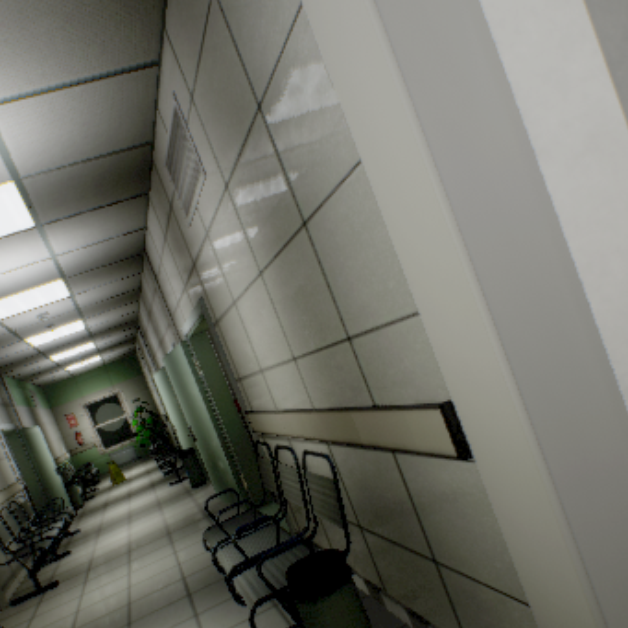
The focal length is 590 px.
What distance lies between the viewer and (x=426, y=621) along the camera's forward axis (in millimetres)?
2628

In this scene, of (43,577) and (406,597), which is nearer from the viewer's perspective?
(406,597)

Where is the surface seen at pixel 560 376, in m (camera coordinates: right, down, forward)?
(0.62, 0.17, 1.53)

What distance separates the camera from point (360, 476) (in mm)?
2815

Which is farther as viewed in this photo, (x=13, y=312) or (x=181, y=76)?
(x=13, y=312)

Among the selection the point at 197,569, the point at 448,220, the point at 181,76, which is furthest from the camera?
the point at 197,569

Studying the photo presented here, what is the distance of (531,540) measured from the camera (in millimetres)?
1605

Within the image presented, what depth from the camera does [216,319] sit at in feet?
15.4

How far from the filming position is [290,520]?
470cm

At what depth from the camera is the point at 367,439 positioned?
2425mm

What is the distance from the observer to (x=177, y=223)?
187 inches

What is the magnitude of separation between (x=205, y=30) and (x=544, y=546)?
242cm

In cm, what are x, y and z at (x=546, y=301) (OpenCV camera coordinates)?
(58, -2, 155)

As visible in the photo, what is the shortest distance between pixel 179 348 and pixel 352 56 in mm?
5250

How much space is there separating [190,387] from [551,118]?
562 centimetres

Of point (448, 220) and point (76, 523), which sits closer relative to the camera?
point (448, 220)

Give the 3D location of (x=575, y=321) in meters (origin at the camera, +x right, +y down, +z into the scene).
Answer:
(0.66, 0.03, 1.57)

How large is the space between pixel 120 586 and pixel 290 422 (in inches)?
125

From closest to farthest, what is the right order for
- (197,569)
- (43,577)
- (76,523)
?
(197,569), (43,577), (76,523)

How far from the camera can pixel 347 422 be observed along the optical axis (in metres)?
2.58

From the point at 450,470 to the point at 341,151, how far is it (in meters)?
1.10

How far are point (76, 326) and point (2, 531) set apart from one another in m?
4.00

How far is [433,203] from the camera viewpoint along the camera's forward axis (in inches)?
60.6
